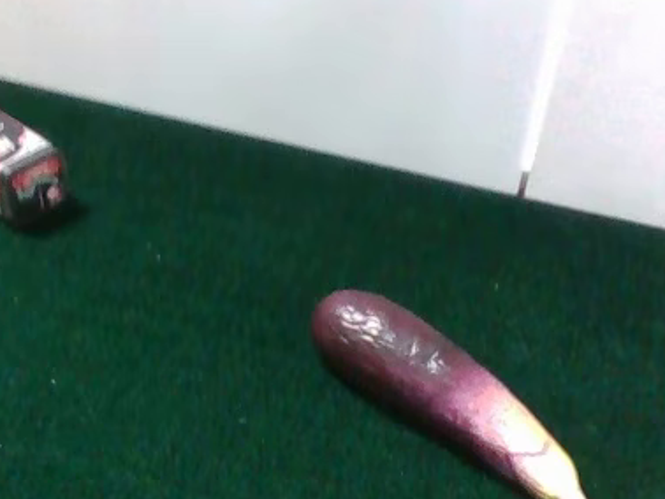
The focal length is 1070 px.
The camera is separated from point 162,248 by 634 millimetres.
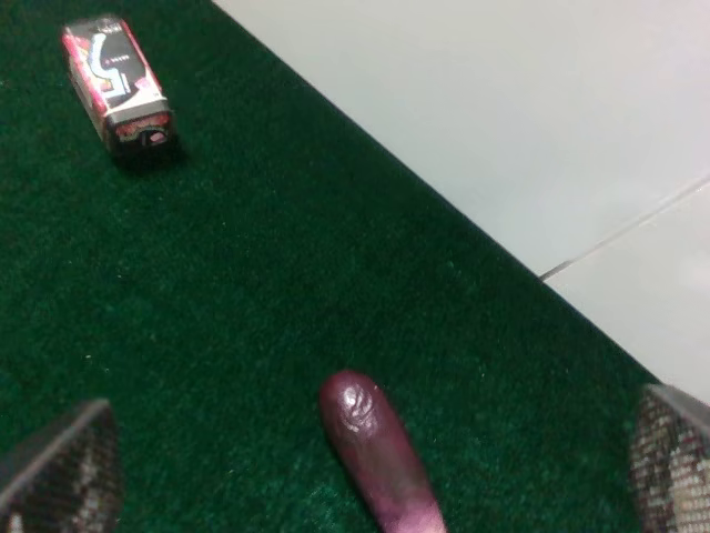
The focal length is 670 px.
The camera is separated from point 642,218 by 423 millimetres.
